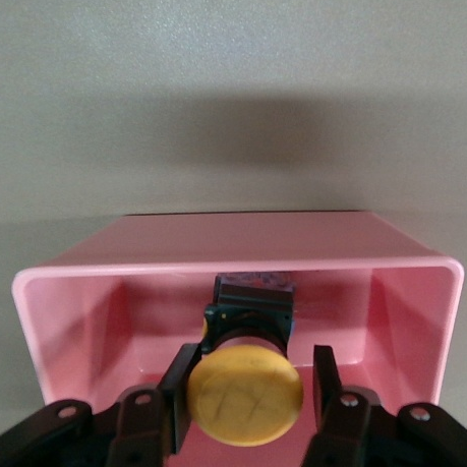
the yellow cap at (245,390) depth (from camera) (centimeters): 12.3
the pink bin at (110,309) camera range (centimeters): 18.0
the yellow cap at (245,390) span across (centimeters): 3.7
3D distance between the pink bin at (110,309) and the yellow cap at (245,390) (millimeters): 90
